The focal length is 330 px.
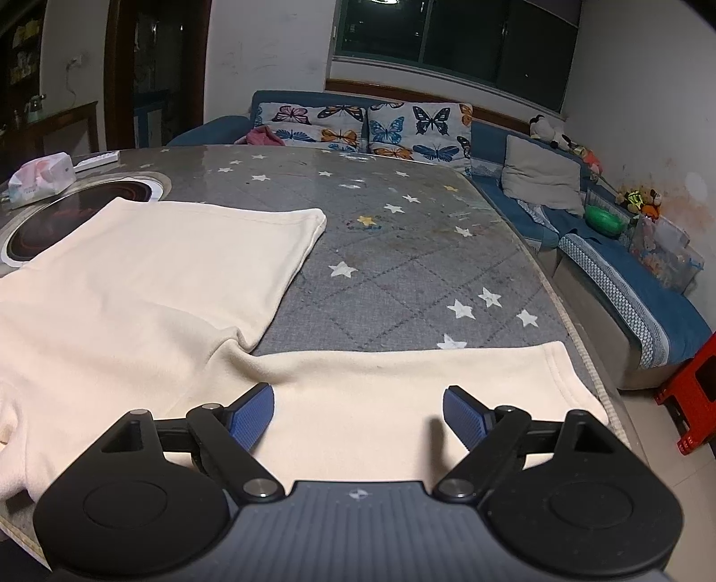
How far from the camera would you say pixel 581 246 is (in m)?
1.290

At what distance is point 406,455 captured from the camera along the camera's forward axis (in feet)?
0.505

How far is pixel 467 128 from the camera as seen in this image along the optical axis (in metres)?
1.661

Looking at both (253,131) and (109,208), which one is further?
(253,131)

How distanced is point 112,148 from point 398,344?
2.752 metres

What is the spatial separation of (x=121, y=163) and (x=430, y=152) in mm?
1609

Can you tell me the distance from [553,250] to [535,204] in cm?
42.3

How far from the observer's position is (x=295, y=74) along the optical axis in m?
1.637

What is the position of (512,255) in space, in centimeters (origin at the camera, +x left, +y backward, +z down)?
(-17.7, -35.0, -6.3)

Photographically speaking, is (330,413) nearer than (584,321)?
Yes

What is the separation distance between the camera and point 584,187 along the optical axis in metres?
1.807

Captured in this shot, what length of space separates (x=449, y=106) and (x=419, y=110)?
7.31 inches

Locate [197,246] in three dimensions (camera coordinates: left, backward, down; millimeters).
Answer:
(140, -263, -56)

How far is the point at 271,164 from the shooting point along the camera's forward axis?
0.490 metres

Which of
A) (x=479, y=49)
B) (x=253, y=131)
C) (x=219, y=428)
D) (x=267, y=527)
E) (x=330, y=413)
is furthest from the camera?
(x=479, y=49)

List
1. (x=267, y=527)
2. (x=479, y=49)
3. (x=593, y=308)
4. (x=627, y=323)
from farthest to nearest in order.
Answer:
(x=479, y=49) → (x=593, y=308) → (x=627, y=323) → (x=267, y=527)

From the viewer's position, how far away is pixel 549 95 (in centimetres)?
216.4

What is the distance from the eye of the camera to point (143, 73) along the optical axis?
2282 mm

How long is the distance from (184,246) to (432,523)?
284 mm

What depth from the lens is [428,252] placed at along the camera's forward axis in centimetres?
31.9

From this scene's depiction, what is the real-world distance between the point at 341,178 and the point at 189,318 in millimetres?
349

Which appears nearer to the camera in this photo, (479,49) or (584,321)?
(584,321)

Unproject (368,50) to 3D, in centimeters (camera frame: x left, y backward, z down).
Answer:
(-8.8, -205.1, -205.1)
